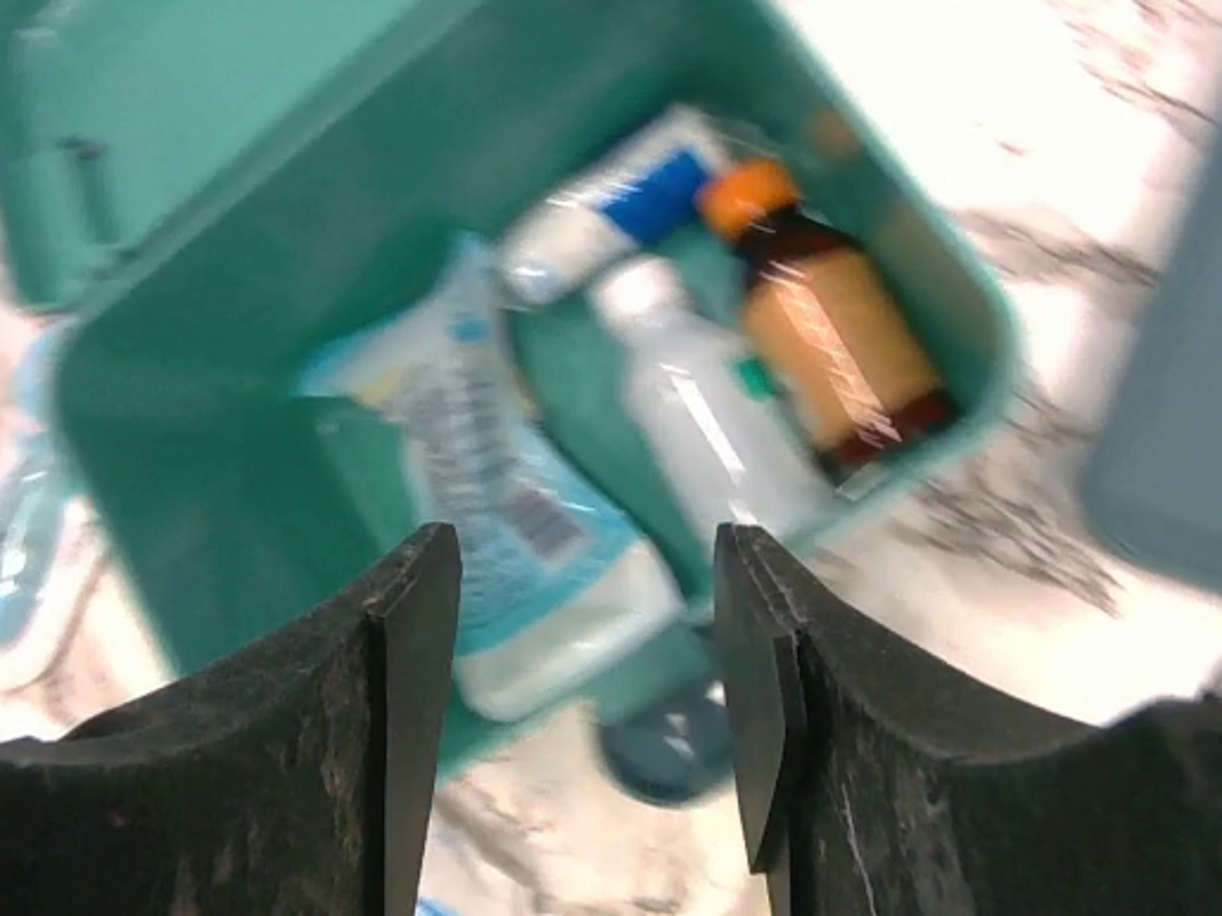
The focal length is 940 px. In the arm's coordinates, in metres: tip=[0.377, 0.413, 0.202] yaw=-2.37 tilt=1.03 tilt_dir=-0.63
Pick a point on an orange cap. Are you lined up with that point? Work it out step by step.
Orange cap: pixel (758, 186)
Going straight down, the gripper lands at: (747, 542)
Offset right in the image ≈ 0.013 m
Offset up in the image ≈ 0.109 m
Image right, in the arm's axes = (cos(yaw), sin(yaw)) = (cos(-2.37), sin(-2.37)) = (-0.717, -0.697)
Image up, in the arm's axes = (-sin(yaw), cos(yaw)) = (0.697, -0.717)
Move = offset right · image right + offset up · image up = 0.013 · (-0.717, -0.697) + 0.109 · (0.697, -0.717) = (0.067, -0.087) m
Target = tip + move = (0.377, 0.413) + (0.067, -0.087) = (0.444, 0.326) m
Length of the move = √(0.067² + (-0.087)²) = 0.110 m
Lined up (within 0.02 m)? 0.110 ≥ 0.02, so no
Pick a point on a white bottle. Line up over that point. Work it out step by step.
White bottle: pixel (732, 459)
Going straight down, the gripper lands at: (747, 542)
Offset right in the image ≈ 0.002 m
Offset up in the image ≈ 0.024 m
Image right, in the arm's axes = (cos(yaw), sin(yaw)) = (cos(-2.37), sin(-2.37)) = (-0.717, -0.697)
Image up, in the arm's axes = (-sin(yaw), cos(yaw)) = (0.697, -0.717)
Move = offset right · image right + offset up · image up = 0.002 · (-0.717, -0.697) + 0.024 · (0.697, -0.717) = (0.015, -0.019) m
Target = tip + move = (0.377, 0.413) + (0.015, -0.019) = (0.392, 0.394) m
Length of the move = √(0.015² + (-0.019)²) = 0.024 m
Lined up to begin with (within 0.02 m)? 0.024 ≥ 0.02, so no
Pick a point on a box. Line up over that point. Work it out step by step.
Box: pixel (262, 72)
Going straight down, the gripper lands at: (747, 542)
Offset right in the image ≈ -0.131 m
Offset up in the image ≈ 0.144 m
Image right, in the arm's axes = (cos(yaw), sin(yaw)) = (cos(-2.37), sin(-2.37)) = (-0.717, -0.697)
Image up, in the arm's axes = (-sin(yaw), cos(yaw)) = (0.697, -0.717)
Move = offset right · image right + offset up · image up = -0.131 · (-0.717, -0.697) + 0.144 · (0.697, -0.717) = (0.194, -0.012) m
Target = tip + move = (0.377, 0.413) + (0.194, -0.012) = (0.571, 0.401) m
Length of the move = √(0.194² + (-0.012)²) = 0.194 m
Lined up to begin with (within 0.02 m)? 0.194 ≥ 0.02, so no
